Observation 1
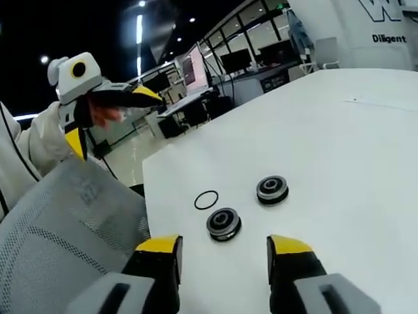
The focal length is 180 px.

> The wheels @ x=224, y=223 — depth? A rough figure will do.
20 centimetres.
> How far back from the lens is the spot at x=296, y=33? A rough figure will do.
173 centimetres.
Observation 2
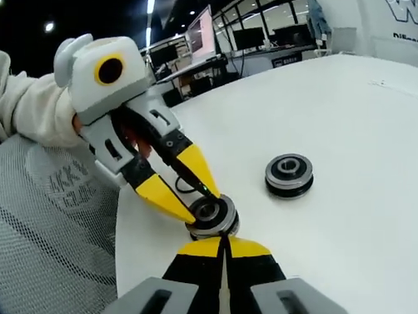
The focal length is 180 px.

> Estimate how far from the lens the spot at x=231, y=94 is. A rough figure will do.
47 centimetres.
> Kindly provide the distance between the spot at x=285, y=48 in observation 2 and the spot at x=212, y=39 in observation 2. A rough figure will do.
168 centimetres.
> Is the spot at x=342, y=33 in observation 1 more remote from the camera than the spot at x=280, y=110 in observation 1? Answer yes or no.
Yes.
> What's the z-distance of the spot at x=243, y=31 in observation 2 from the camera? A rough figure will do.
219 centimetres.
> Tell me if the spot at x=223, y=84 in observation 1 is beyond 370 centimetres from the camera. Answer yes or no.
No.
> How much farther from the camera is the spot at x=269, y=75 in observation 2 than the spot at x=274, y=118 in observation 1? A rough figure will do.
10 centimetres.
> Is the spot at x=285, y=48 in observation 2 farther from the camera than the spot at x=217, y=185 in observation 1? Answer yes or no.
Yes.
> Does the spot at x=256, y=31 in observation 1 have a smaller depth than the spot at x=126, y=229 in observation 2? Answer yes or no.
No.
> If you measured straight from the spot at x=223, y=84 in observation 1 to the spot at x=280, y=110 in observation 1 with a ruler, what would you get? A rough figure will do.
232 centimetres.
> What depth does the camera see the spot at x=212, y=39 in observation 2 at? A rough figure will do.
63 centimetres.
